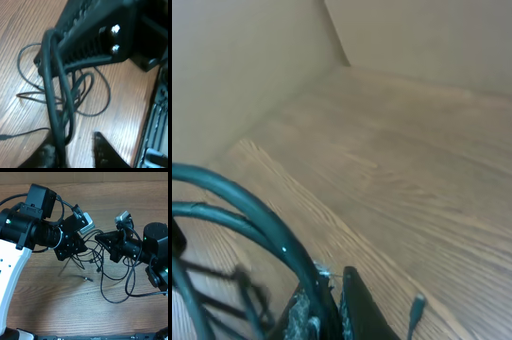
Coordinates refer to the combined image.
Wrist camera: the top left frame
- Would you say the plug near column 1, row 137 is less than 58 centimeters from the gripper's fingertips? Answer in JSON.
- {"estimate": true}
